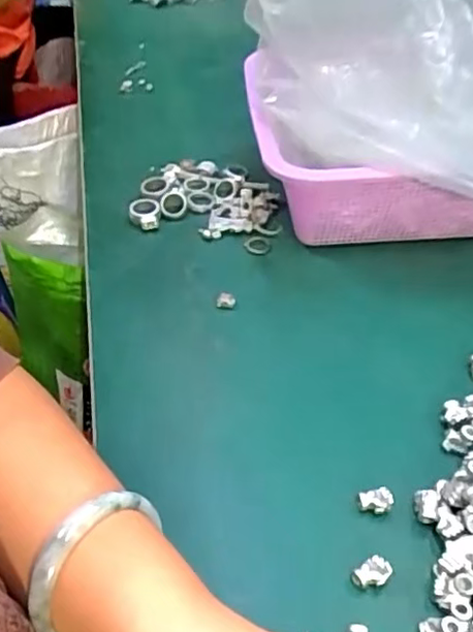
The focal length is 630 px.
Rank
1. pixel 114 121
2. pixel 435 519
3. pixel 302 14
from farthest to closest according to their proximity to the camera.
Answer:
pixel 114 121, pixel 302 14, pixel 435 519

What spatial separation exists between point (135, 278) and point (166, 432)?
14.4 cm

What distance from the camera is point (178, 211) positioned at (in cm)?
53.6

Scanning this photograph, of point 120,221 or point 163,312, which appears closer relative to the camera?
point 163,312

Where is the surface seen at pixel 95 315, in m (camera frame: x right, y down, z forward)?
(-0.104, 0.000, 0.459)

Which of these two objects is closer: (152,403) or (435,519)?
(435,519)

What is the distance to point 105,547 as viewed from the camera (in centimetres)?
22.4

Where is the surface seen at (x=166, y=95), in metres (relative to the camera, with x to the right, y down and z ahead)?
(-0.077, -0.234, 0.703)

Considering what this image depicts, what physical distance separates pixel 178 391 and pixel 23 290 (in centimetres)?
32.9

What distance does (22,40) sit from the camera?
1.057m

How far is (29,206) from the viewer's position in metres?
0.789

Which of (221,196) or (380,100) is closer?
(380,100)

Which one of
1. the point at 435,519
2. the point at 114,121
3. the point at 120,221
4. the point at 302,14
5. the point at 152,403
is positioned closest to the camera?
the point at 435,519

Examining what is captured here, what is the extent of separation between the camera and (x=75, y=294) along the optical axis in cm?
63.2

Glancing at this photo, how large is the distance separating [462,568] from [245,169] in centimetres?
39.2

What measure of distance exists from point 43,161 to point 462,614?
69.3 cm

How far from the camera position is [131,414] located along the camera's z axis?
1.312 ft

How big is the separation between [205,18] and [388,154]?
54.4 centimetres

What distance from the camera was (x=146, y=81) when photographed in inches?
28.25

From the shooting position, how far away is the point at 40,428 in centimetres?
27.0

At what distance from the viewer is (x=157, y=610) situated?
0.665 ft

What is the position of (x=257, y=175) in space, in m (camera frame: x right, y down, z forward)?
(0.017, -0.122, 0.574)

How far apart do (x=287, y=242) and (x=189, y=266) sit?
8.4 cm
